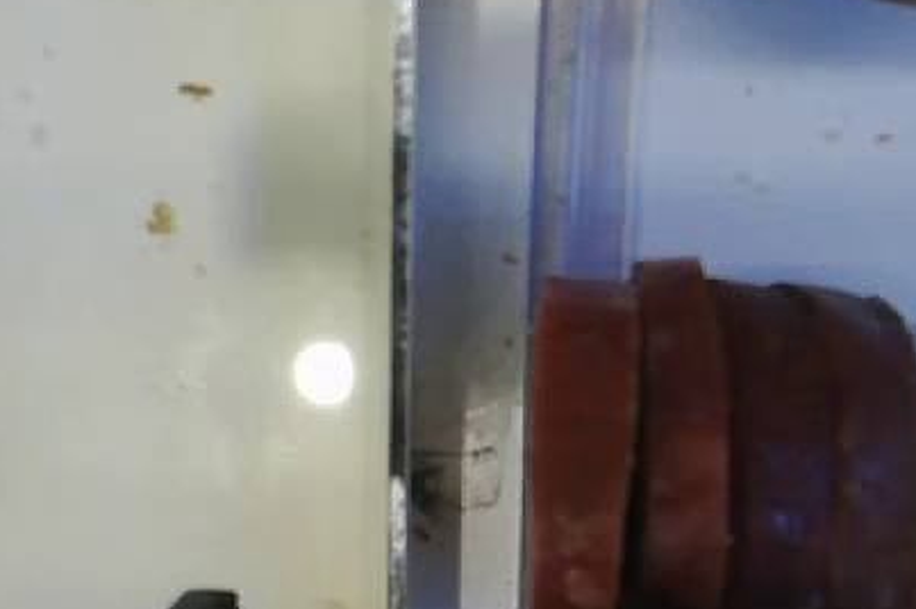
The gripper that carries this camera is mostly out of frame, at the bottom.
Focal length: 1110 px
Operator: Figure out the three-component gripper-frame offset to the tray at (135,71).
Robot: 4.6 centimetres to the left, then 4.8 centimetres up, then 7.9 centimetres forward
